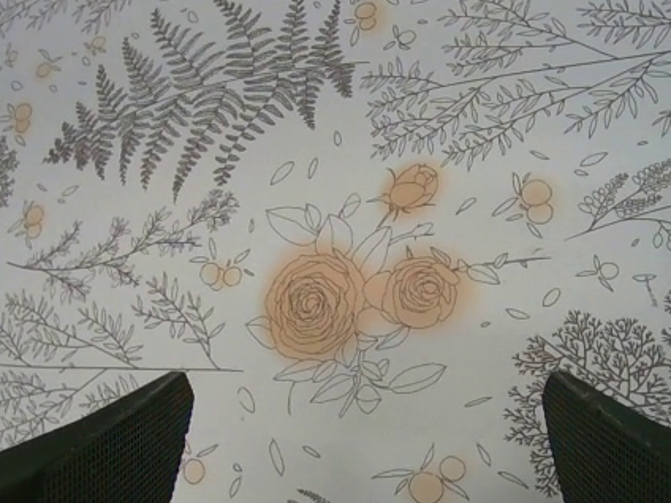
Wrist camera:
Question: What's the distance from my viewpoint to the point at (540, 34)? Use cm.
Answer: 23.1 centimeters

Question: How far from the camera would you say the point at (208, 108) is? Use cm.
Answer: 28.0 centimeters

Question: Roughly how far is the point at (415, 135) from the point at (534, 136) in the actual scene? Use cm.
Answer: 4.4 centimeters

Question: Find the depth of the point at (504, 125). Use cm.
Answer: 22.5 centimeters

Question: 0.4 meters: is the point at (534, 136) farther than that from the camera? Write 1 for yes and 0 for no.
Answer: 0

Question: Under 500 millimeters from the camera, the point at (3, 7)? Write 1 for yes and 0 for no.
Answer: 1

